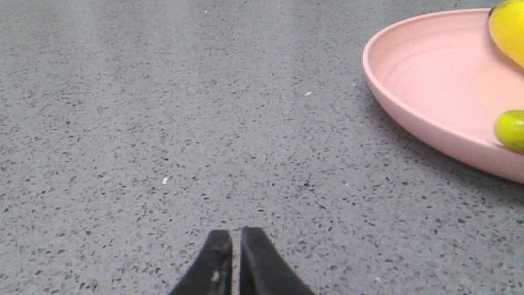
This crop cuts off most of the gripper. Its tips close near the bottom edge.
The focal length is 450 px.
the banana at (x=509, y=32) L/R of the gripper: right
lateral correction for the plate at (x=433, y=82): right
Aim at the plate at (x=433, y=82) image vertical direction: up
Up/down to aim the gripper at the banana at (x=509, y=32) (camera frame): up
